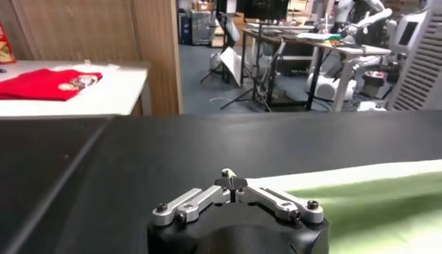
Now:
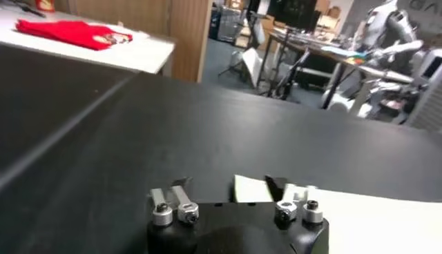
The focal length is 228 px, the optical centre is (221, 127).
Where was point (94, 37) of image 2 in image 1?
[60, 86]
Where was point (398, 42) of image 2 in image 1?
[368, 13]
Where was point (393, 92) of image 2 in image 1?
[375, 67]
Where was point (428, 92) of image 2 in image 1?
[409, 59]
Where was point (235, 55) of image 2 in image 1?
[214, 58]
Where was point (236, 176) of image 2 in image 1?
hidden
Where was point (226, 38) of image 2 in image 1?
[201, 41]
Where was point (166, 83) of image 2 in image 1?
[144, 122]
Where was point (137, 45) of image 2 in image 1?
[108, 82]
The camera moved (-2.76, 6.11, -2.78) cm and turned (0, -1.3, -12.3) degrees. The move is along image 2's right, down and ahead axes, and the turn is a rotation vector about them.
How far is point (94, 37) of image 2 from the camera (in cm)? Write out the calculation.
In image 1: (60, 86)
Lens distortion: small
Without the rotation = (60, 86) rotated by (0, 1.3, 12.3) degrees = (80, 54)
Parallax in y = 54 - 37 = 17 px
Pixels from centre = 54 - 127 = -73 px
Depth = (focal length * move down - pixels from centre * move ahead) / parallax = (228 * 6.11 - (-73) * (-2.78)) / 17 = (1393.08 - 202.94) / 17 = 1190.14 / 17 = 70.0 cm
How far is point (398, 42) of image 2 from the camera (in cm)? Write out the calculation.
In image 1: (368, 13)
Lens distortion: small
Without the rotation = (368, 13) rotated by (0, 1.3, 12.3) degrees = (397, 46)
Parallax in y = 46 - 42 = 4 px, too small to triangulate
Depth by eye ~ 236.1 cm
